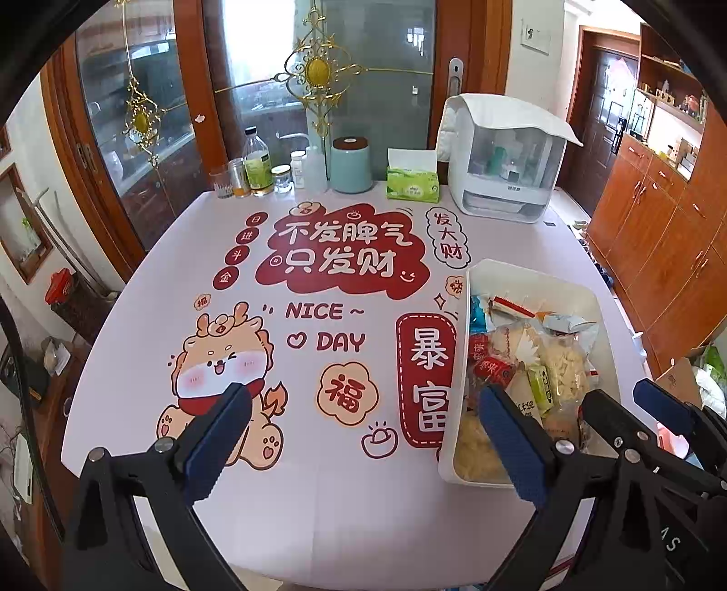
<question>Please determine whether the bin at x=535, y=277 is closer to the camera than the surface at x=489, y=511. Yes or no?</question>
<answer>No</answer>
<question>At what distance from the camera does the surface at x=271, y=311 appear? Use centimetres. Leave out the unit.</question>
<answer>44.0</answer>
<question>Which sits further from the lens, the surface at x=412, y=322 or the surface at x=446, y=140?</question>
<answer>surface at x=446, y=140</answer>
